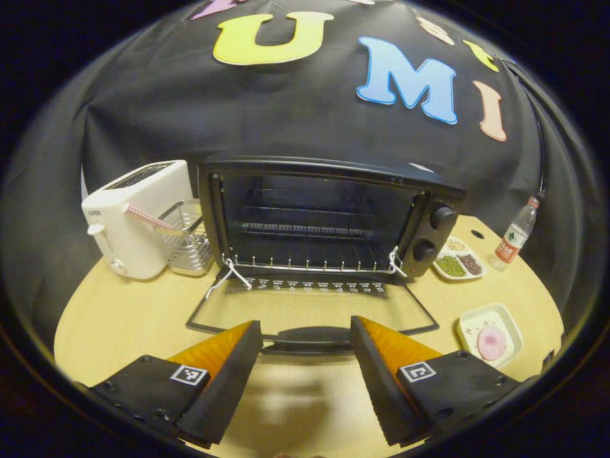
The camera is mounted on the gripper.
- How far does the camera sit from pixel <384, 378>?
- 6.2cm
- distance from camera to pixel <140, 278>?
- 26.1cm
- Can you measure pixel <392, 231> to pixel <426, 354>?
- 24.7cm
- What's the depth of pixel <472, 199> in this frame?
- 57.9cm
